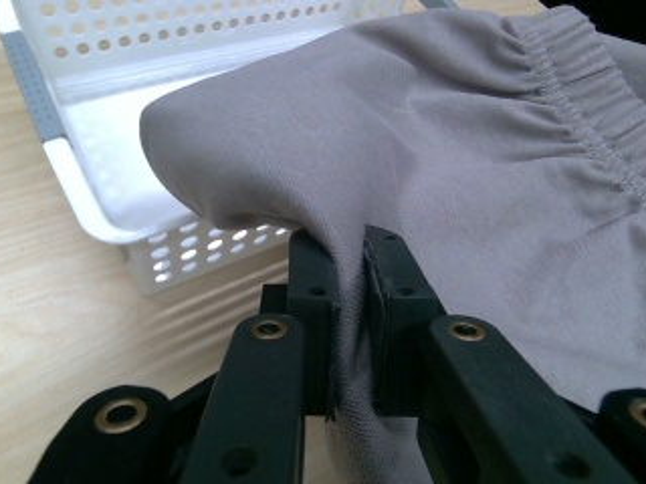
- closer to camera (the basket seen at column 101, row 103 vs pixel column 170, row 438): Pixel column 170, row 438
- closer to camera (pixel column 537, row 164 vs pixel column 110, row 152): Pixel column 537, row 164
- closer to camera (pixel column 309, row 79 vs pixel column 443, row 392): Pixel column 443, row 392
- closer to camera (pixel column 33, row 61 vs pixel column 184, row 170): Pixel column 184, row 170
